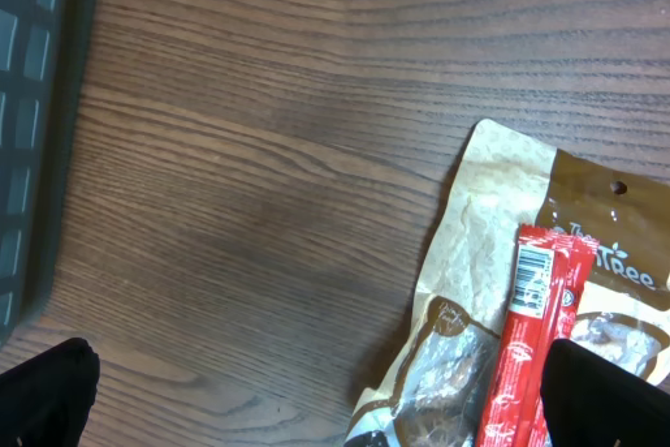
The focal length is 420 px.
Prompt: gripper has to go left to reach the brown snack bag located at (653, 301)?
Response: no

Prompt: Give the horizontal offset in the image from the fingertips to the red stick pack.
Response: right: 11.6 cm

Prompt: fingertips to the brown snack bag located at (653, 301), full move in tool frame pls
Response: right: 16.8 cm, down: 5.7 cm and forward: 9.5 cm

